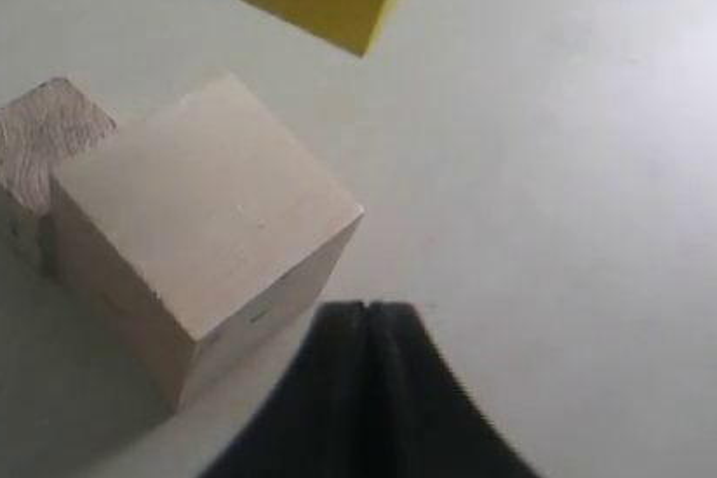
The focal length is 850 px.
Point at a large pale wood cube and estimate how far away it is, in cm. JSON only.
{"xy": [204, 230], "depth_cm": 29.4}
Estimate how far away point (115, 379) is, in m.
0.335
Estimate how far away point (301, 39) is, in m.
0.455
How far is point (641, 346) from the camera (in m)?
0.403
